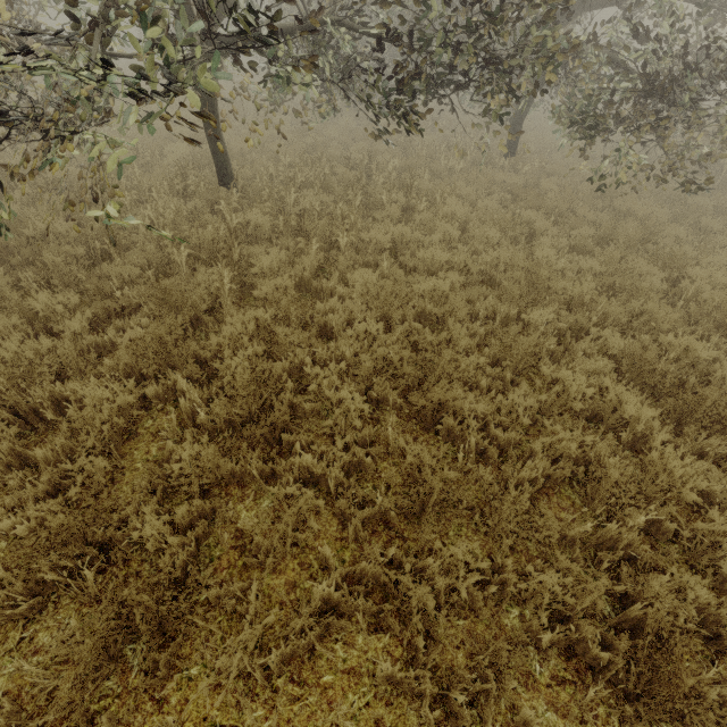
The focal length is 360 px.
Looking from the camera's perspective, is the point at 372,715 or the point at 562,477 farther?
the point at 562,477

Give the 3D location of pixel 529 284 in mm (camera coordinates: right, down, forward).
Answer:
(2736, -1298, 5977)

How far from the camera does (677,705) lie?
2.10m

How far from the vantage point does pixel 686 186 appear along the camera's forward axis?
7930 millimetres

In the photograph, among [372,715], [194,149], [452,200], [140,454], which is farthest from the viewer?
[194,149]

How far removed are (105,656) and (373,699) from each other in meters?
1.74

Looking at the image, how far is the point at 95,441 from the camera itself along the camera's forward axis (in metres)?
3.28

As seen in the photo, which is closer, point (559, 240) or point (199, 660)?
point (199, 660)

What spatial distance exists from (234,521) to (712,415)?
554 centimetres

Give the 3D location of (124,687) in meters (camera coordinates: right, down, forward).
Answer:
(-1.55, 2.11, 2.36)

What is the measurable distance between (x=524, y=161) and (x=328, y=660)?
14569mm

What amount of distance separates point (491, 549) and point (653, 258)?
275 inches

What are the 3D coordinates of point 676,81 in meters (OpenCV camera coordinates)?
(6.13, -5.53, 7.12)

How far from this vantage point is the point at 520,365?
4.58m

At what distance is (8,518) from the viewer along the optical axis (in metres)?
2.91

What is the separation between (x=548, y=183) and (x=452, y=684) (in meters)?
11.5

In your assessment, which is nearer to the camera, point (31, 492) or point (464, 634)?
point (464, 634)

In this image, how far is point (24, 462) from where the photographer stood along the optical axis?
3.42 m

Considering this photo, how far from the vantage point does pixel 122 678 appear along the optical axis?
7.86 ft

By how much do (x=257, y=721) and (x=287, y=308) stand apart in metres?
3.99

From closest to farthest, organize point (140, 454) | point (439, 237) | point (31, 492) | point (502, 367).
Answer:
point (31, 492) → point (140, 454) → point (502, 367) → point (439, 237)

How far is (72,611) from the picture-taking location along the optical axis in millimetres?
2639

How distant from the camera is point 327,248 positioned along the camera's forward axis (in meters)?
7.01
